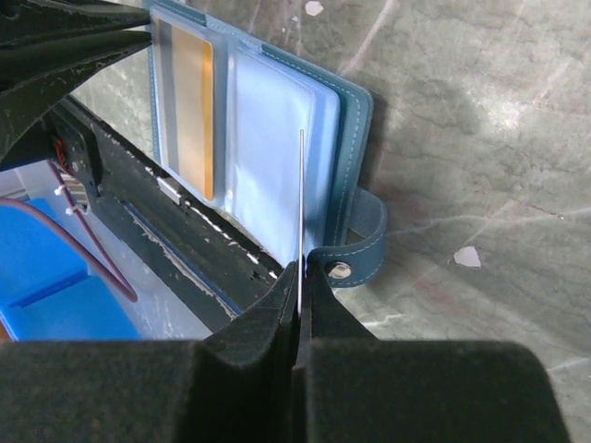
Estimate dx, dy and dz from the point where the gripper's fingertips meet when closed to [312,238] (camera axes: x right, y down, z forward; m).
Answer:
(0.004, -0.011, 0.024)

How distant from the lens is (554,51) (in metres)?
0.097

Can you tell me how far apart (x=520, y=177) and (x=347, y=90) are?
64mm

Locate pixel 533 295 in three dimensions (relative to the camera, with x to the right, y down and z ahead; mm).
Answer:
(79, 25, 127)

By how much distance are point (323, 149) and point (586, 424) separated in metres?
0.134

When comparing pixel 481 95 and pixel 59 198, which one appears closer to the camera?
pixel 481 95

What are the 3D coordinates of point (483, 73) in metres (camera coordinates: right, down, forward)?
(0.054, -0.043, 0.112)

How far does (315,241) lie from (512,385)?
143 mm

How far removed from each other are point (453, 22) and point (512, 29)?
0.67 inches

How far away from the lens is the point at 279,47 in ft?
0.541

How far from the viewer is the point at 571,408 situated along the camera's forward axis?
133mm

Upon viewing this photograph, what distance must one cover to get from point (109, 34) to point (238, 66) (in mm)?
73

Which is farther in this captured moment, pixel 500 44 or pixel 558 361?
pixel 558 361

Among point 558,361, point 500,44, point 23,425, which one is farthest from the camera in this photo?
point 558,361

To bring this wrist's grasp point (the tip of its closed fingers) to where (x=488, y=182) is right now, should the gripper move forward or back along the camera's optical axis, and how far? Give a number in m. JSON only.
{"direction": "back", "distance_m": 0.026}

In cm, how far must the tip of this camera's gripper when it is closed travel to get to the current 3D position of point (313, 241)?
2.6

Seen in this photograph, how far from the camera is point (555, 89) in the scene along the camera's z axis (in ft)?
0.330

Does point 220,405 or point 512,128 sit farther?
point 512,128

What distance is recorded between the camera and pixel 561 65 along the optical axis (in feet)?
0.320

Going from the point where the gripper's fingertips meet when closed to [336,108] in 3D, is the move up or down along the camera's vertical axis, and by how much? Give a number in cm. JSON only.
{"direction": "up", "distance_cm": 5.8}

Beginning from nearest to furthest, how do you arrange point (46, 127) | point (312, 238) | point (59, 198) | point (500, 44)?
point (500, 44) → point (312, 238) → point (46, 127) → point (59, 198)

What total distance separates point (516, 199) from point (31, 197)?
0.705 meters

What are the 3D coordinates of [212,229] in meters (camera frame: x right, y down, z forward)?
(-0.054, 0.005, 0.270)

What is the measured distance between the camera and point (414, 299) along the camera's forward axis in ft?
0.546

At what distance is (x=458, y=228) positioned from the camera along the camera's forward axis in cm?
13.8

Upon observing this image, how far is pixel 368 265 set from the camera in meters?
0.151

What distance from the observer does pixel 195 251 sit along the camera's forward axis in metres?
0.311
